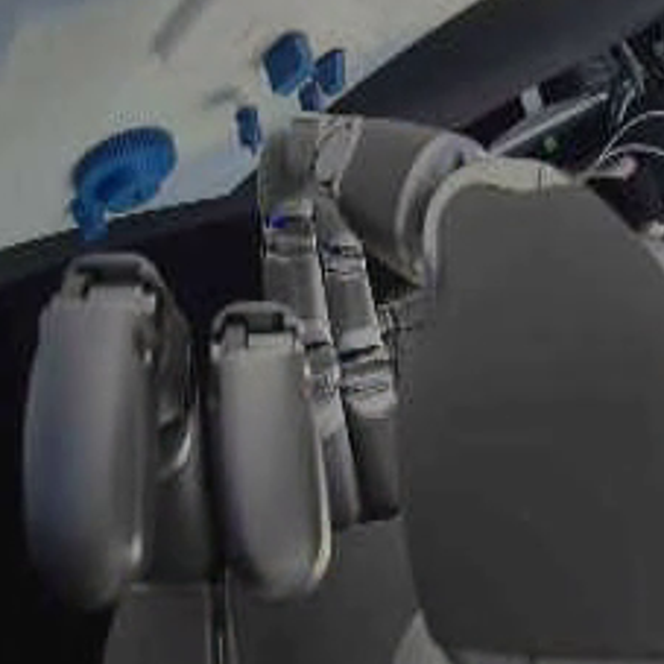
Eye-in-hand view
Say whether the spot at pixel column 112, row 59 is located less than 3.3 inches from the camera that shot this. Write 1 for yes and 0 for no.
=> 0
Say whether the spot at pixel column 282, row 39 is located less than 5 inches from the camera that shot this. Write 1 for yes and 0 for no.
=> 0
Say whether the spot at pixel column 214, row 59 is located less than 10 inches from the camera that shot this. Write 1 for yes and 0 for no.
=> 1
